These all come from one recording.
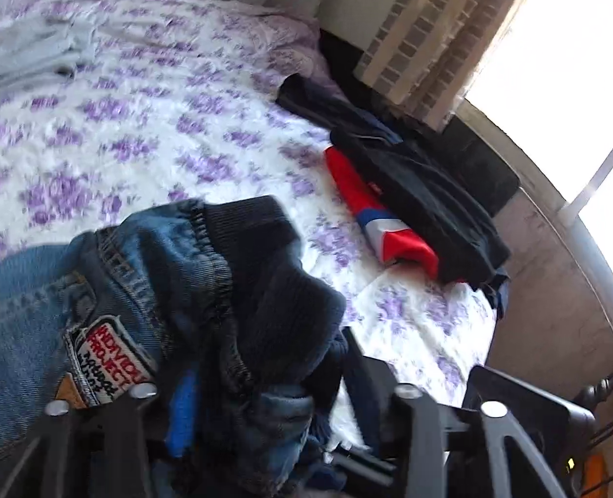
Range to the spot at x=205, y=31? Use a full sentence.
Seen from the camera, the spot at x=205, y=31 lies at a depth of 0.512 m.

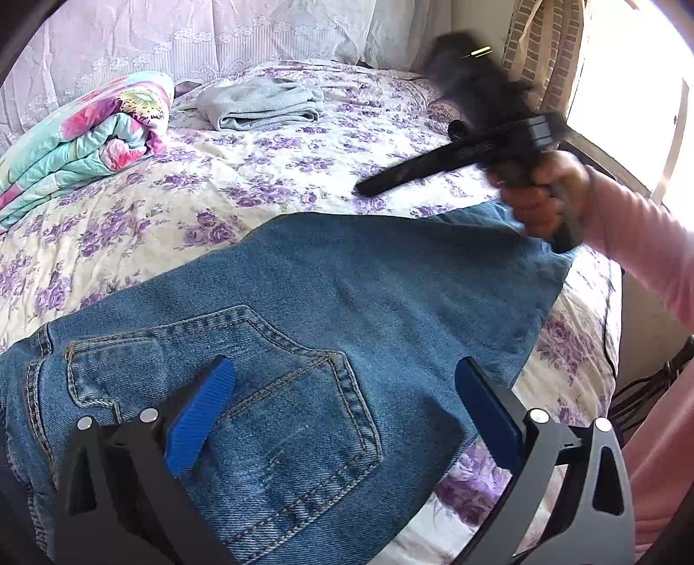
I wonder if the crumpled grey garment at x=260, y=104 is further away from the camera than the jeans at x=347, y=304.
yes

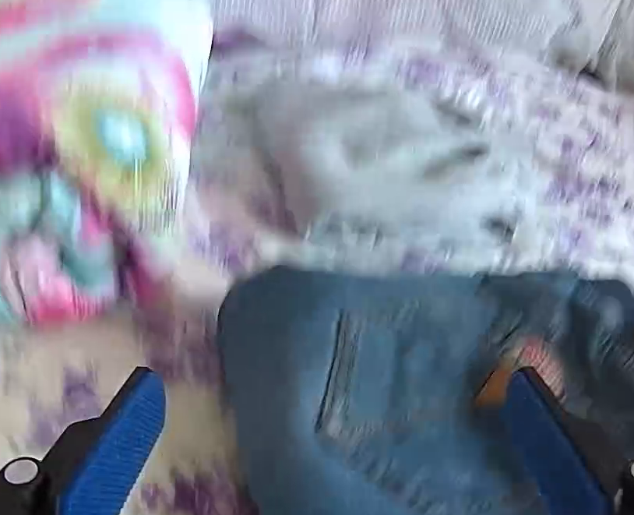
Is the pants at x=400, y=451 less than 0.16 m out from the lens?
no

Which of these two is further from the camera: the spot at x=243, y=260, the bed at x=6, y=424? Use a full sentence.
Comparing how far the spot at x=243, y=260 and the bed at x=6, y=424 are from the camera, the farther is the spot at x=243, y=260.

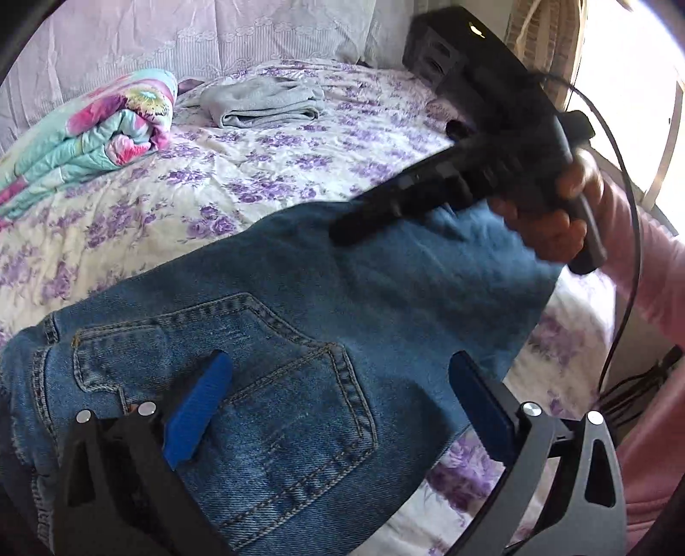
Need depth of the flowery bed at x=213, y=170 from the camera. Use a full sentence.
The estimated depth of the flowery bed at x=213, y=170 from the camera is 0.262 m.

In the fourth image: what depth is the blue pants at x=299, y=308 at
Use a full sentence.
The range from the camera to the blue pants at x=299, y=308 is 0.134 m.

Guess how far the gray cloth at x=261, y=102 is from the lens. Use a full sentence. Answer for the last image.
Along the camera's viewing axis, the gray cloth at x=261, y=102 is 0.394 m out.

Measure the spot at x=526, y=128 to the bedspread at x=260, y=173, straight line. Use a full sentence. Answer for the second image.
The estimated distance from the bedspread at x=260, y=173 to the spot at x=526, y=128 is 0.270 m.

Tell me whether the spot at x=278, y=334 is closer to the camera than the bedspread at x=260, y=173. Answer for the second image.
yes

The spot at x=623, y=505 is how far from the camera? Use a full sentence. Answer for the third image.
The z-distance from the camera to the spot at x=623, y=505 is 0.063 m.

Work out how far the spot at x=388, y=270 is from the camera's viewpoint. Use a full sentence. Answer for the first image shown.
The distance from the camera to the spot at x=388, y=270 is 0.335 m.

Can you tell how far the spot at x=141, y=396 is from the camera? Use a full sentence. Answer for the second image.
Relative to the camera, the spot at x=141, y=396 sits at a depth of 0.075 m.

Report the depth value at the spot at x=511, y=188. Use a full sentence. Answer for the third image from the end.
Along the camera's viewing axis, the spot at x=511, y=188 is 0.178 m out.

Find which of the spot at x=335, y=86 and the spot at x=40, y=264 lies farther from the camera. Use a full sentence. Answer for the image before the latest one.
Out of the spot at x=335, y=86 and the spot at x=40, y=264, the one further from the camera is the spot at x=335, y=86.

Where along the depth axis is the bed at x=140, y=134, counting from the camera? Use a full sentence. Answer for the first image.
The bed at x=140, y=134 lies at roughly 0.279 m from the camera.

